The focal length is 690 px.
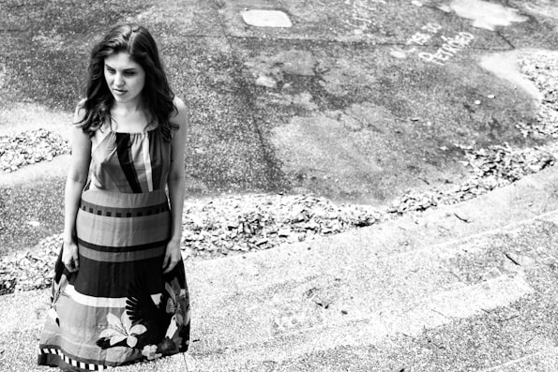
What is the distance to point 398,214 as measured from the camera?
5210mm

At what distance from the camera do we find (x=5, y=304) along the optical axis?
12.8 ft

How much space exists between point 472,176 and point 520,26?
3400 mm

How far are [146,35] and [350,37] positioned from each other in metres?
5.07

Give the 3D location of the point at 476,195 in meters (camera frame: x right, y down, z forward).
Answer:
(1.52, 0.07, 5.49)

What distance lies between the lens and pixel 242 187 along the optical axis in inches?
206

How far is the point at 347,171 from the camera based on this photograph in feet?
18.4

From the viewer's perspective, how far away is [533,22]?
27.9 ft

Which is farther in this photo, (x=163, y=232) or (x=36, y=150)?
(x=36, y=150)

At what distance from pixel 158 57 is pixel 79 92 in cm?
345

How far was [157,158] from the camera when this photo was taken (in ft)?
9.77

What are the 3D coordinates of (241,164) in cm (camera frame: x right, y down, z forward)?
(-30, -17, 550)

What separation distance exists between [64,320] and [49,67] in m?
3.95

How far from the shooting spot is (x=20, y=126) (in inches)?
218

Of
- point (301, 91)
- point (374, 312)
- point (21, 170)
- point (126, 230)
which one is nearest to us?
point (126, 230)

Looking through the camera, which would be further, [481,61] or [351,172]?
[481,61]

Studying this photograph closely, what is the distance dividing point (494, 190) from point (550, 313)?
1.40 metres

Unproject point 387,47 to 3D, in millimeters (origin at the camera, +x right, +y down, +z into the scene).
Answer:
(1148, -1476, 7546)

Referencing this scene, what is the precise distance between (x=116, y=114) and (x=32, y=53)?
4.13 m

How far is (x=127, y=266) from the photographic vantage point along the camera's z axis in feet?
9.86

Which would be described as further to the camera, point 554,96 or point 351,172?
point 554,96

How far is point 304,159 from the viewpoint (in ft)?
18.6

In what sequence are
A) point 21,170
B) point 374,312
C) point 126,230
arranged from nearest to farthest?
point 126,230
point 374,312
point 21,170
